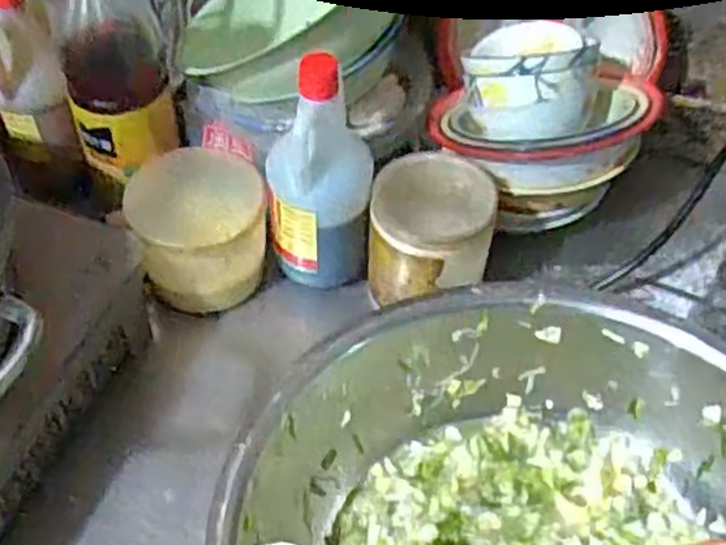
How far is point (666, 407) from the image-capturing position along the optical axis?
606mm

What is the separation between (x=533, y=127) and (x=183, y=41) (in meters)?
0.335

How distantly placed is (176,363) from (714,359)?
1.390 feet

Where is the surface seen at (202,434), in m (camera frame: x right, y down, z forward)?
(-0.137, 0.139, 0.712)

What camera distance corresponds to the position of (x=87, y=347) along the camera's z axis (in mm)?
625

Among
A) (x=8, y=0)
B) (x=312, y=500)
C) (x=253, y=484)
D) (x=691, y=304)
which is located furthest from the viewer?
(x=691, y=304)

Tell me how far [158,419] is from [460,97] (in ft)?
1.294

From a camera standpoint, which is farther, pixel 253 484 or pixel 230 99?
pixel 230 99

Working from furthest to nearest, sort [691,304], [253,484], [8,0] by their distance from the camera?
[691,304] > [8,0] > [253,484]

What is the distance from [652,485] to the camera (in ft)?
2.026

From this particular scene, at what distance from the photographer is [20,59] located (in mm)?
696

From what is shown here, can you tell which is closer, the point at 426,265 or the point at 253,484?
the point at 253,484

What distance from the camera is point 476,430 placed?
65.1cm

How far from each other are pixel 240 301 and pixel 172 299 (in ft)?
0.196

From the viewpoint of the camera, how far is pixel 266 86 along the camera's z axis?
2.258 ft

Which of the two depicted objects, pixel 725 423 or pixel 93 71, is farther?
pixel 93 71

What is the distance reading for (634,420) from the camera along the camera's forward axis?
62.8 centimetres

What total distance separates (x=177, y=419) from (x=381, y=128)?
0.315 meters

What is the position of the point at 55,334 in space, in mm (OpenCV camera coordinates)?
(-224, 45, 601)

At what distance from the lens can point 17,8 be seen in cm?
67.8

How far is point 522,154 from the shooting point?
719 millimetres

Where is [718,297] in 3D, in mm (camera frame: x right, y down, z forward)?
(316, 23, 763)

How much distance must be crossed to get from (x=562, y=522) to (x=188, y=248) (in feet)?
1.129
